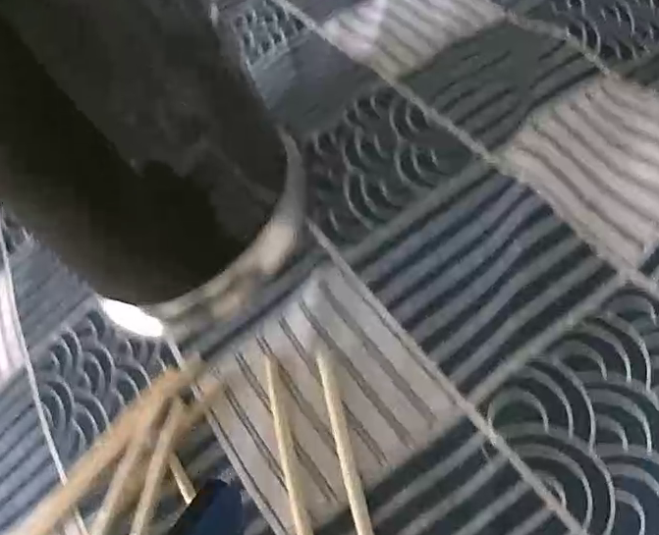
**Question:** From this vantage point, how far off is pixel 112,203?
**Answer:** About 19.1 cm.

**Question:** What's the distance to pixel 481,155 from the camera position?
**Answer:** About 23.8 cm.

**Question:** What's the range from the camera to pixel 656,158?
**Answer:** About 20.9 cm.

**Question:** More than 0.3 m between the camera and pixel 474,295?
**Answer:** No.

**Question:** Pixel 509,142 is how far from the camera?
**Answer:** About 23.6 cm.

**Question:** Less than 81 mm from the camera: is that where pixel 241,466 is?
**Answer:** No.

